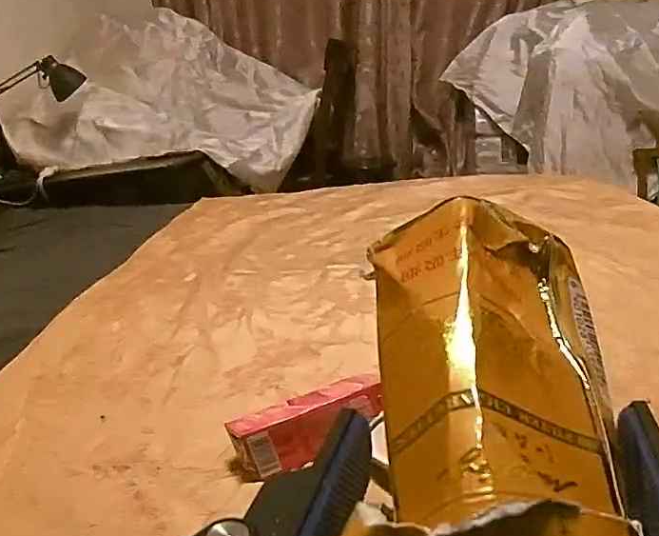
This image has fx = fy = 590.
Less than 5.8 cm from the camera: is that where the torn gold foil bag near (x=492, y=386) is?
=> No.
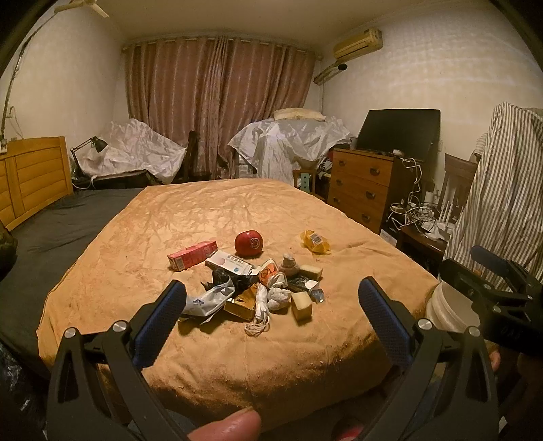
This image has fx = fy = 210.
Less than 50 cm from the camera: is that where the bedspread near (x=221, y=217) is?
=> No.
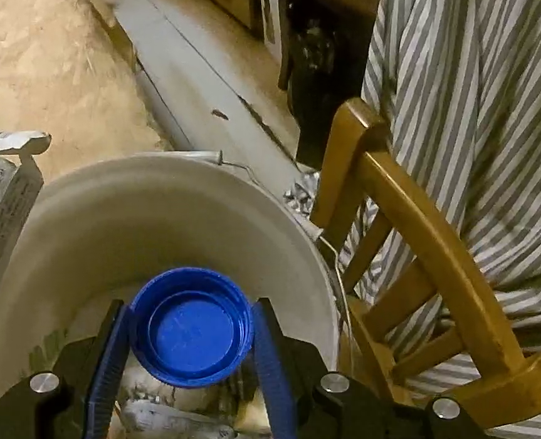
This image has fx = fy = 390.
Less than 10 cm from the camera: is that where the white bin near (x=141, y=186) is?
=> No.
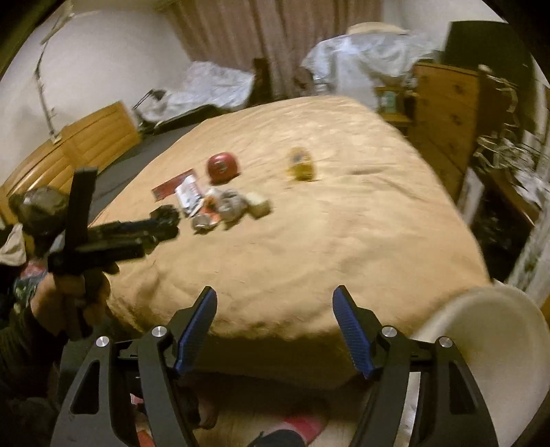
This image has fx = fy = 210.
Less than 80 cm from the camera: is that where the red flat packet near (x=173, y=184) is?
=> Yes.
